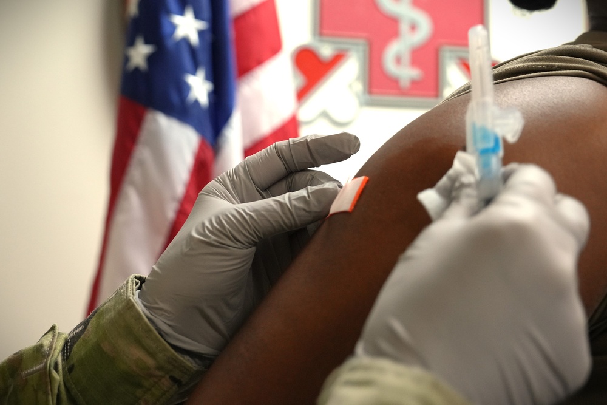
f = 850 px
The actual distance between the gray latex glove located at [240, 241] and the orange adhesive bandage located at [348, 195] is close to 8 cm.
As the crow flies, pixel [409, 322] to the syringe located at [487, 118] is 10 cm.
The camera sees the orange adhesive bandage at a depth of 49 cm.
